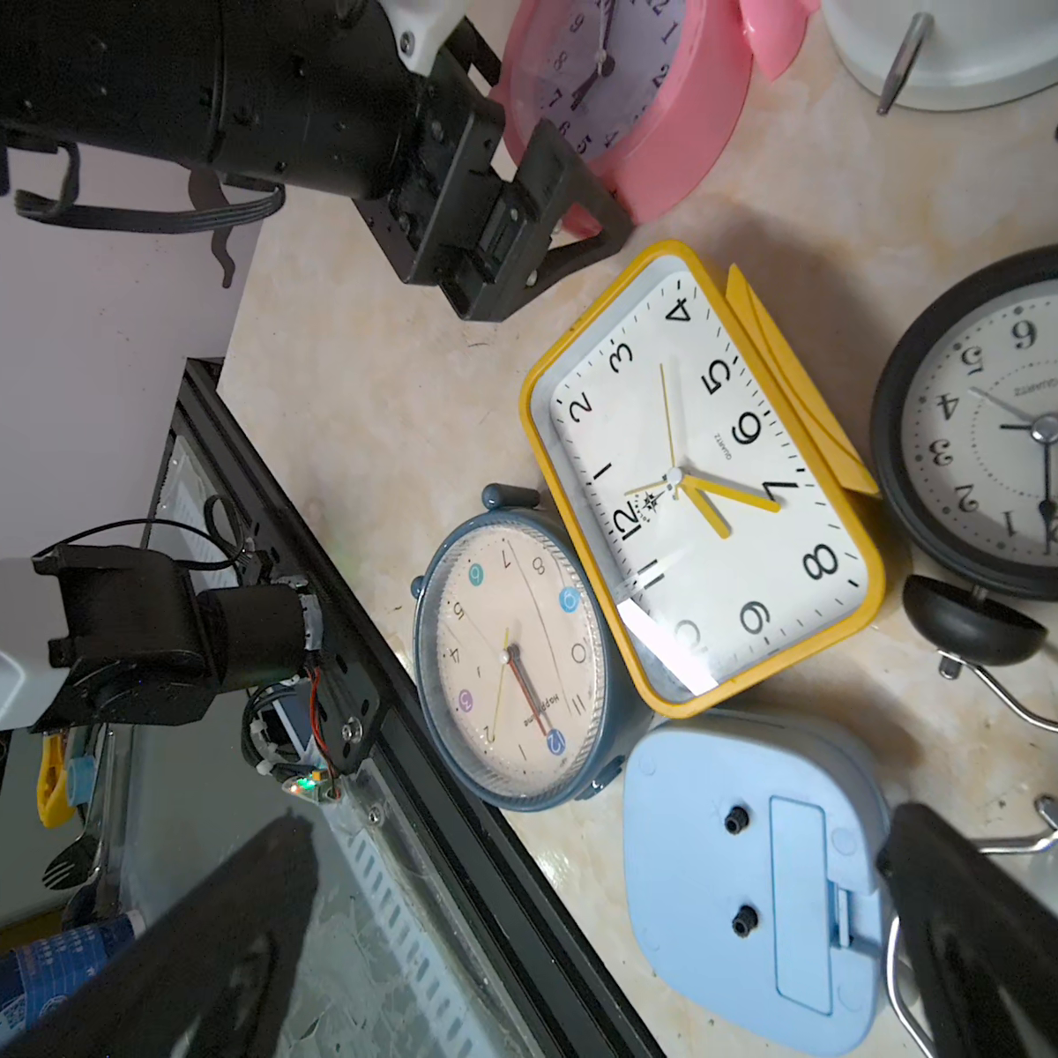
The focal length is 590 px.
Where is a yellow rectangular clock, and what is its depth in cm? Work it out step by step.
Position in the image: (702, 465)
Opposite edges: (570, 533), (825, 402)
Size in pixels = sqrt((825 - 570)^2 + (533 - 402)^2) = 287 px
Actual size ≈ 10.8 cm
Distance from the camera = focal length * actual size / size in pixels = 590 * 10.8 / 287 = 22.2 cm
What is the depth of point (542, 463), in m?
0.26
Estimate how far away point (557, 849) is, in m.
0.29
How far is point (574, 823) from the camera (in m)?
0.29
